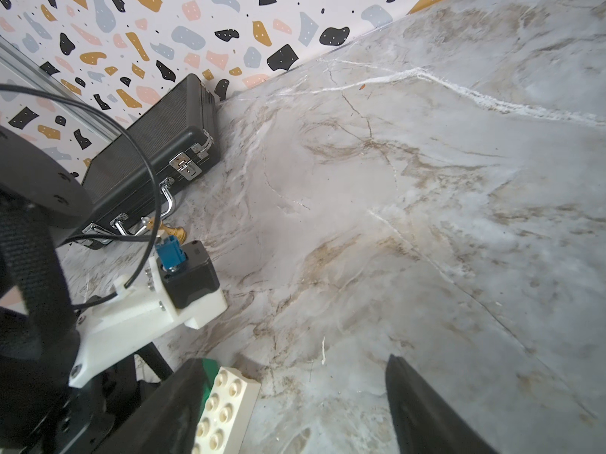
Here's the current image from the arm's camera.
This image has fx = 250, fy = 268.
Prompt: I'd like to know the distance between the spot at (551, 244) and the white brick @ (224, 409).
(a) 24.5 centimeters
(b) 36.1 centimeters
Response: (a) 24.5 centimeters

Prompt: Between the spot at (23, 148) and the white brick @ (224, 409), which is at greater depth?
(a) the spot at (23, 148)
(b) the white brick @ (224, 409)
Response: (b) the white brick @ (224, 409)

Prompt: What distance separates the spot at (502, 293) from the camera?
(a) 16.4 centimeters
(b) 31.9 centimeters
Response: (a) 16.4 centimeters

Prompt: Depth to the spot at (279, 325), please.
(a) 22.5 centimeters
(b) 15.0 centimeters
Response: (a) 22.5 centimeters

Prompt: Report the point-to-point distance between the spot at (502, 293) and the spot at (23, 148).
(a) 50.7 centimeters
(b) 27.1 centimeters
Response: (b) 27.1 centimeters

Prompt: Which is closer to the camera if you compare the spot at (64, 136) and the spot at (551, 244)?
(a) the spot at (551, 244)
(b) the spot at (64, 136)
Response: (a) the spot at (551, 244)

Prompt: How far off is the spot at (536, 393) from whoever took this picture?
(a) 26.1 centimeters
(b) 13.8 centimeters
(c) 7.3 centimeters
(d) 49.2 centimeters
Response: (b) 13.8 centimeters

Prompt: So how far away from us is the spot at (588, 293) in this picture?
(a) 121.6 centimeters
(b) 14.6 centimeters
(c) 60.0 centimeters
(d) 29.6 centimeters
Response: (b) 14.6 centimeters

